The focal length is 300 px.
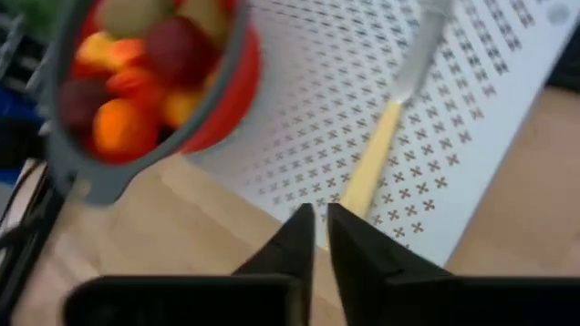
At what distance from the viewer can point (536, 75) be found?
16.6cm

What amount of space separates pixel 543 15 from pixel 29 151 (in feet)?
2.280

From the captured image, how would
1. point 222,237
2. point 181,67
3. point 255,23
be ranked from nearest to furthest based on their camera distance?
point 181,67, point 255,23, point 222,237

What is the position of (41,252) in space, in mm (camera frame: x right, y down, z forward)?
(-500, 181, 582)

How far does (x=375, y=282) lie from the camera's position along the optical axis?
0.205ft

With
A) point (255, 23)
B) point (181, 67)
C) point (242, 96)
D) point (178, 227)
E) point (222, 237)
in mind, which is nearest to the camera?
point (181, 67)

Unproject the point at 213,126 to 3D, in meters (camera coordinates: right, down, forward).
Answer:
(-0.055, -0.026, 0.212)

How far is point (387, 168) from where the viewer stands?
0.639 feet

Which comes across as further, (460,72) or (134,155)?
(134,155)

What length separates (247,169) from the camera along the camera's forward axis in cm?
23.9

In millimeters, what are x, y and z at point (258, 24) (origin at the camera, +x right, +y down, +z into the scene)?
(-28, -123, 259)

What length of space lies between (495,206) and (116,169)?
1.058 feet

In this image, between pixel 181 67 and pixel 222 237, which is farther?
pixel 222 237

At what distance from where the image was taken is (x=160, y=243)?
451 millimetres

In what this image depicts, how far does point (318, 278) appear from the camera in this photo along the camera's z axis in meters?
0.339

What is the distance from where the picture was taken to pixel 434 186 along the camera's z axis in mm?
180

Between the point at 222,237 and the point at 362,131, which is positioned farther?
the point at 222,237

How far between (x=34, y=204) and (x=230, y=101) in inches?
24.38

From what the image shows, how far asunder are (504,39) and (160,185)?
462 mm

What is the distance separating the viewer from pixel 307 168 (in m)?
0.218

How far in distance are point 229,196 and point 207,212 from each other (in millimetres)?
44

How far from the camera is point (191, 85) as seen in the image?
7.87 inches

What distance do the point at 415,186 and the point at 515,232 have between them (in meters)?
0.160
